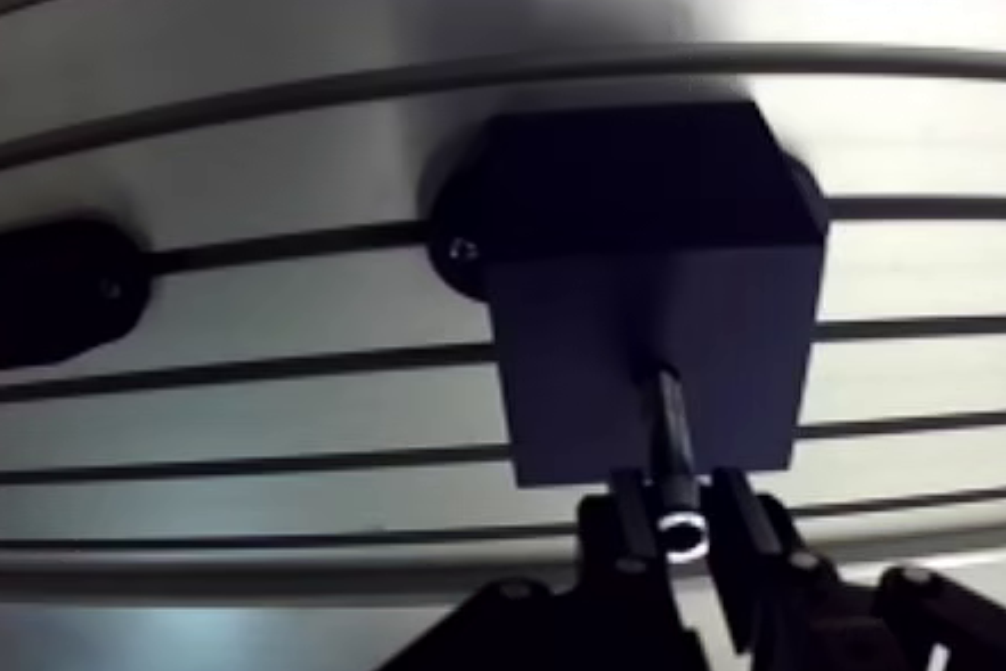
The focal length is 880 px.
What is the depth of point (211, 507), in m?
0.357
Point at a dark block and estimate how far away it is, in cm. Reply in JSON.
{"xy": [630, 215], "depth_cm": 19.0}
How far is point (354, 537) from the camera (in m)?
0.377
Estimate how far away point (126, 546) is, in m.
0.383
